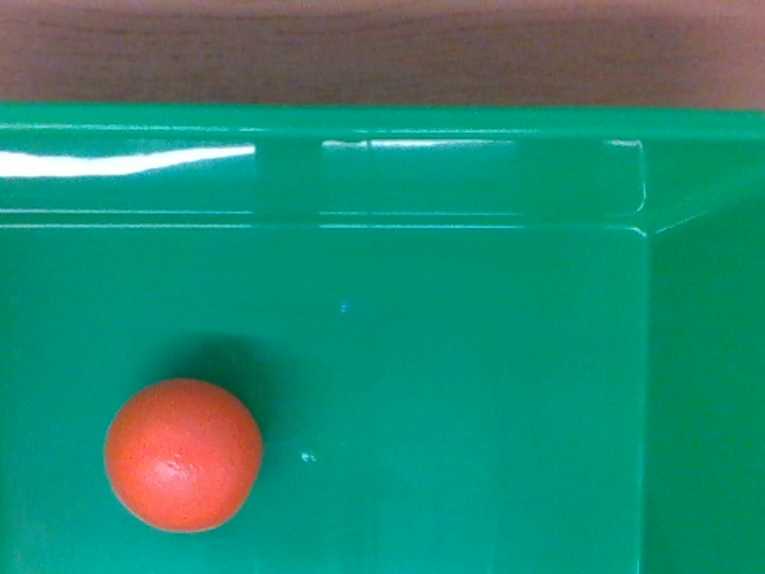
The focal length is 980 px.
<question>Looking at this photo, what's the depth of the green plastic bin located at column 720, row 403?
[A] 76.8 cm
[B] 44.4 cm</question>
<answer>B</answer>
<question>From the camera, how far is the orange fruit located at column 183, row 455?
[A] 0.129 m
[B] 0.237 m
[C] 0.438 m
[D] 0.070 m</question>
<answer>C</answer>
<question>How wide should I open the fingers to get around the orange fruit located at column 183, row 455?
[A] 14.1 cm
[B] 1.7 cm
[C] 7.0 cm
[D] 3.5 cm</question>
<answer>C</answer>
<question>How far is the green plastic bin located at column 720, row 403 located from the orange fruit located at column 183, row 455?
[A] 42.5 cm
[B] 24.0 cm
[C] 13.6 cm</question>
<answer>B</answer>
